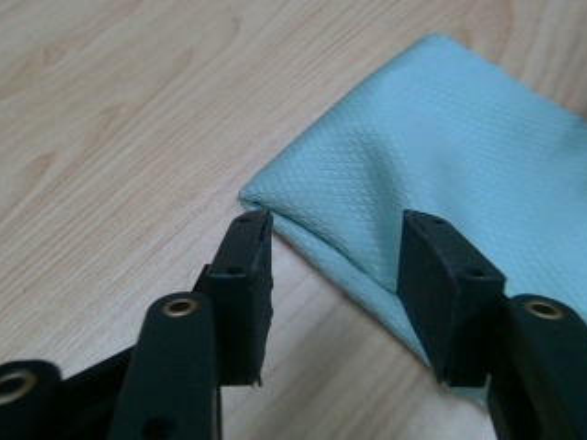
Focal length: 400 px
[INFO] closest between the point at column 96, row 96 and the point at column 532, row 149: point at column 532, row 149
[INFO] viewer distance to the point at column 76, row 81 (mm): 200
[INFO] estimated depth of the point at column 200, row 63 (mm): 200
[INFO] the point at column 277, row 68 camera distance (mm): 194
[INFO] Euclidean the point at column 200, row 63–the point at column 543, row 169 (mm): 163
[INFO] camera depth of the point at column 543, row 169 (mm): 155
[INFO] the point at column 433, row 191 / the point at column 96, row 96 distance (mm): 163
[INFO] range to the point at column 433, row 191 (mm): 149
